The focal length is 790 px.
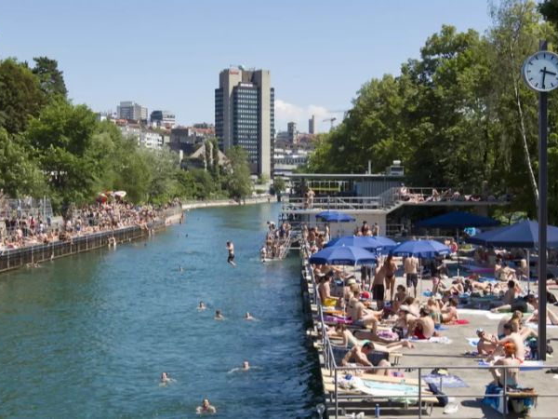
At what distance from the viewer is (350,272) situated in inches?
1338

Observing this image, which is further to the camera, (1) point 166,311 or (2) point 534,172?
(2) point 534,172

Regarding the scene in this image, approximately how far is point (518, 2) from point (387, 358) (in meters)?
30.9

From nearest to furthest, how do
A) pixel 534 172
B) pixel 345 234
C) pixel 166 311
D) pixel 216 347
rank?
pixel 216 347 → pixel 166 311 → pixel 534 172 → pixel 345 234

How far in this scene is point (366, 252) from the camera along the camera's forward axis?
87.9 feet

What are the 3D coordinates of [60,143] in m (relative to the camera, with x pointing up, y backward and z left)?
(5.79, -70.10, 19.24)

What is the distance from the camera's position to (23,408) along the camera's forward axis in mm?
20785

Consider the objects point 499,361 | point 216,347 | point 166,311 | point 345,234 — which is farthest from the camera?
point 345,234

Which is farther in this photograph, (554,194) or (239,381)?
(554,194)

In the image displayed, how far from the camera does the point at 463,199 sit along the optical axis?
166 ft

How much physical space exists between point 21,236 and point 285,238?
18.5 meters

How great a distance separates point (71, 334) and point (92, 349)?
3.04 m

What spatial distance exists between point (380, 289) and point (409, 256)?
4.03 m

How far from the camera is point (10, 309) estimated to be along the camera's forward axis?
118 feet

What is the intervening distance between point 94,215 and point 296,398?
2381 inches

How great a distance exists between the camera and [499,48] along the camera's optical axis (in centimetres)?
4254

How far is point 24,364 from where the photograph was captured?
83.7 feet

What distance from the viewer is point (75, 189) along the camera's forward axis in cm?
7057

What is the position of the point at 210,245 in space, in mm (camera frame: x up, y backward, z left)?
(-3279, -72279, 6247)

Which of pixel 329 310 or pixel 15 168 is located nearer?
pixel 329 310

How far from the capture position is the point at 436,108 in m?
59.5

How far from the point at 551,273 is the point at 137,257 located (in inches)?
1504

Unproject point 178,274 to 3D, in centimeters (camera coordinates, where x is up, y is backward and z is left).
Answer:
(-407, -4977, 634)
